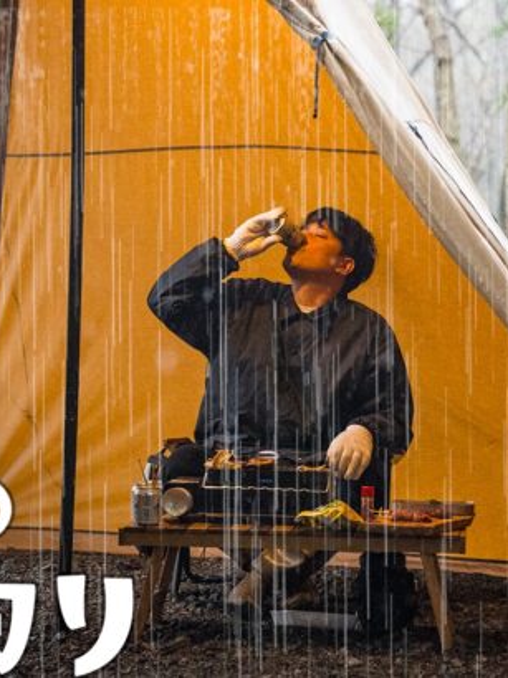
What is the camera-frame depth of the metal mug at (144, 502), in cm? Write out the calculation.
Edge pixels: (146, 484), (146, 525)
Real size across the view ≈ 12.6 cm
Size in pixels = 525 - 484 = 41 px
Focal length ≈ 1400 px
Distance = focal length * real size / size in pixels = 1400 * 12.6 / 41 = 430.2 cm
